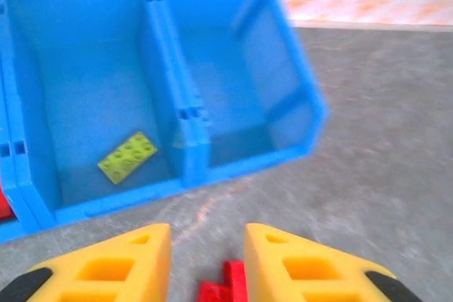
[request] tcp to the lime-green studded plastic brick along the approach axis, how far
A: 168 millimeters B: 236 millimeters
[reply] B
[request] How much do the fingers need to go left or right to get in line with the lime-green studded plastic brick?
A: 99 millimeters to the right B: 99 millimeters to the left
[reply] B
